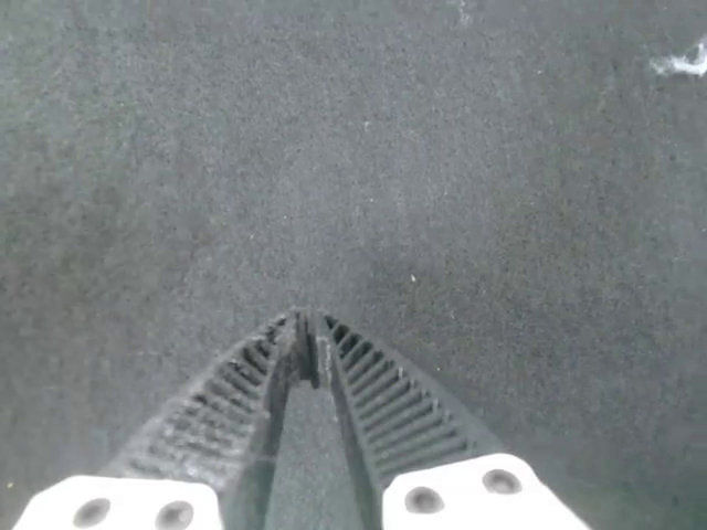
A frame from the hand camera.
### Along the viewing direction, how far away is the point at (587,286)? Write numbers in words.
six inches

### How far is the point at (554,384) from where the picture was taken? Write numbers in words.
six inches

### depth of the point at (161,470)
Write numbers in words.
three inches

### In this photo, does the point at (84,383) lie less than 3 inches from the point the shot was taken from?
no

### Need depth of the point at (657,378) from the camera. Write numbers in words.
six inches

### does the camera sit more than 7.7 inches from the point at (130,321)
no

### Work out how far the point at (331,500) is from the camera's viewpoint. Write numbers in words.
six inches

